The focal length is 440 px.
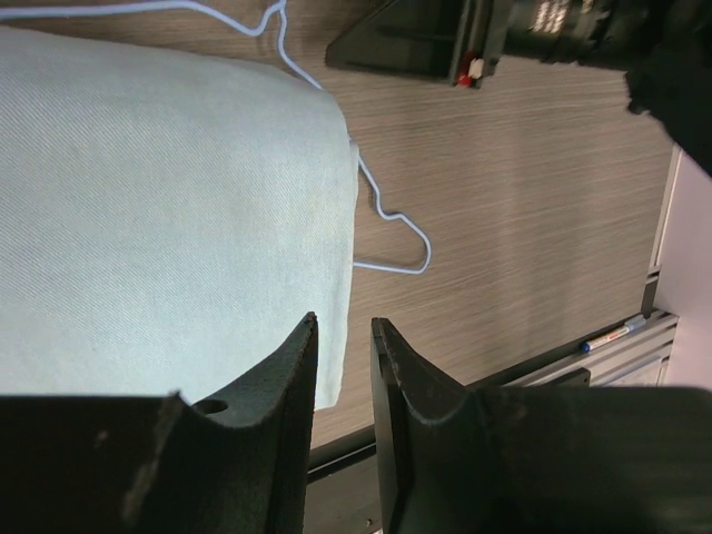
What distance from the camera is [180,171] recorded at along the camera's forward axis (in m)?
0.204

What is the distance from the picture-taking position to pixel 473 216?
0.416 metres

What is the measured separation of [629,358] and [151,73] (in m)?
0.706

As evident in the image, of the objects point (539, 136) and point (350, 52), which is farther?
point (539, 136)

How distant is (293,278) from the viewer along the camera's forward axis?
0.869 feet

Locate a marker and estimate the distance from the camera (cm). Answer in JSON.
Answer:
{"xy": [611, 335], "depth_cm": 61.1}

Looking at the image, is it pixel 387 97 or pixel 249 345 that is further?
pixel 387 97

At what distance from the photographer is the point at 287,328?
11.17 inches

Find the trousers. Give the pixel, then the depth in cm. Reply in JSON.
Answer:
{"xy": [168, 200], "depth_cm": 20.8}

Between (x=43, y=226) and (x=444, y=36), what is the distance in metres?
0.228

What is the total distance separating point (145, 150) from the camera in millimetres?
192

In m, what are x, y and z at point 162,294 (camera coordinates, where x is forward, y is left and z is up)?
(0.232, 0.104, -0.013)

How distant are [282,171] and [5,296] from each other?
0.138 m

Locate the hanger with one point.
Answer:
[389, 217]

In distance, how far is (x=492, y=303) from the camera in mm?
466

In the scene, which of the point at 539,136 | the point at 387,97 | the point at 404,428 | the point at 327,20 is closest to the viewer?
the point at 404,428

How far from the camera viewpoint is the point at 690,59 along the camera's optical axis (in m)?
0.213

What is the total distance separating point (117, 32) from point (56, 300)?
158mm

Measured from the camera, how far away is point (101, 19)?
24.4 centimetres

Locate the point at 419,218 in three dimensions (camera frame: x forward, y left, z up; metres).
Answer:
(0.388, -0.056, 0.045)
